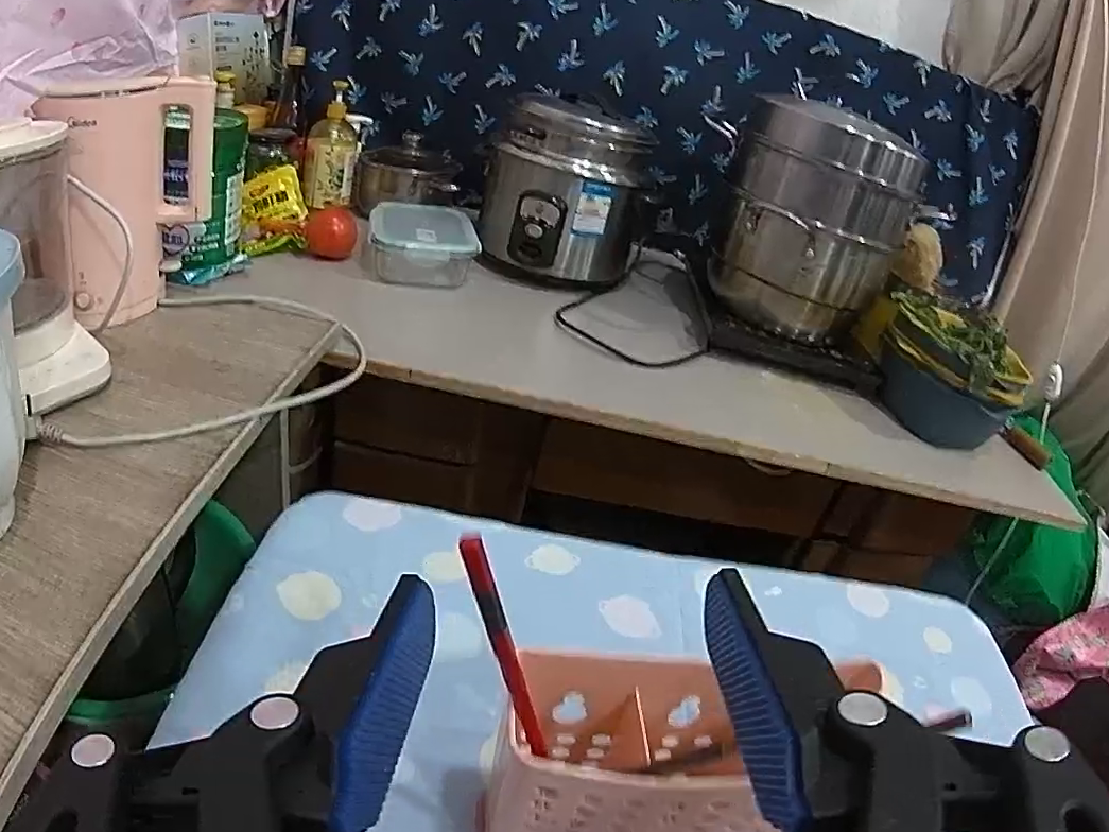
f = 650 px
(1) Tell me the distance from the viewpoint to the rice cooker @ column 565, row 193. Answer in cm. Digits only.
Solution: 86.0
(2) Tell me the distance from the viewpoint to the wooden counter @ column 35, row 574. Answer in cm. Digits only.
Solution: 29.3
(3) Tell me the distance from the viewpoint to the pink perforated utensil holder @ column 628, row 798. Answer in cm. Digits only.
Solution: 23.2
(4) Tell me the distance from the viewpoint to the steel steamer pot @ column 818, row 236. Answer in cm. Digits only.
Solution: 78.2
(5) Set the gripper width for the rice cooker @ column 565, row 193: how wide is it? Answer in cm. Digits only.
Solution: 26.1
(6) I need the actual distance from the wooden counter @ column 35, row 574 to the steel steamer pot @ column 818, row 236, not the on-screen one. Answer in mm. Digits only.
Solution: 880
